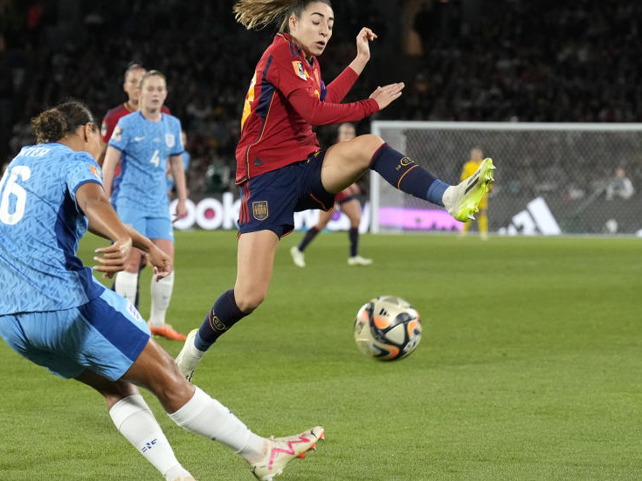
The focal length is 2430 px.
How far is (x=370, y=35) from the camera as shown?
12.9 meters

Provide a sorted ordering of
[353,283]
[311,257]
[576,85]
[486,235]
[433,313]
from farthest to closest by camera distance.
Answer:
[576,85] → [486,235] → [311,257] → [353,283] → [433,313]

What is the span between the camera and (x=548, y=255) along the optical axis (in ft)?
133

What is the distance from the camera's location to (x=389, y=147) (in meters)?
12.1

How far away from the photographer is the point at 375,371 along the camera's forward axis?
53.3ft

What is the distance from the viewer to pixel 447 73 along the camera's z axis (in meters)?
67.9

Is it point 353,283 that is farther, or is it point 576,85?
point 576,85

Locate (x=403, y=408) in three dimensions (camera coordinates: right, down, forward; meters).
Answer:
(0.46, 0.93, 13.44)

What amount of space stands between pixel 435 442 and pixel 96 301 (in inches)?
123

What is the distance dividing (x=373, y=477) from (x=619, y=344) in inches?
360

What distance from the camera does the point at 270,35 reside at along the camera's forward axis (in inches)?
2761

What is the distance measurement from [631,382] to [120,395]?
6.54 metres

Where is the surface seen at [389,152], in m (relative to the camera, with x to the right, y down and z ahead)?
(0.34, -0.44, 12.01)

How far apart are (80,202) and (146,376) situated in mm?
716

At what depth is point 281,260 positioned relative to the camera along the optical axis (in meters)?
36.8

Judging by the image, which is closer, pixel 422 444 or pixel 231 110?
pixel 422 444

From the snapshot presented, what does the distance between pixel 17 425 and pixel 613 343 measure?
7821 mm

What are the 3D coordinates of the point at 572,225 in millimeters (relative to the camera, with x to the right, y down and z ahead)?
(5614, -331, 54130)

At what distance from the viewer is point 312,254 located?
131ft

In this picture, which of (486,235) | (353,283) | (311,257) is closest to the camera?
(353,283)

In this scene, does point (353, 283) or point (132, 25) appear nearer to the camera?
point (353, 283)

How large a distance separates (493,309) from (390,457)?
43.3ft

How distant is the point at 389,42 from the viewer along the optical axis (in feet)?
227
